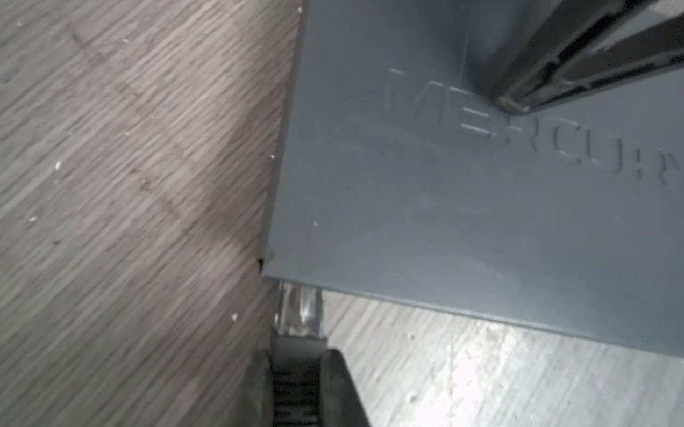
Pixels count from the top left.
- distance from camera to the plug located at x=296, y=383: 89 millimetres
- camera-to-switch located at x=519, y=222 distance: 110 millimetres
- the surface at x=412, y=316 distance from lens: 120 millimetres
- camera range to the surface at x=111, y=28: 97 millimetres
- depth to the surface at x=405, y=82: 104 millimetres
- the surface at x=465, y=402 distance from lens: 123 millimetres
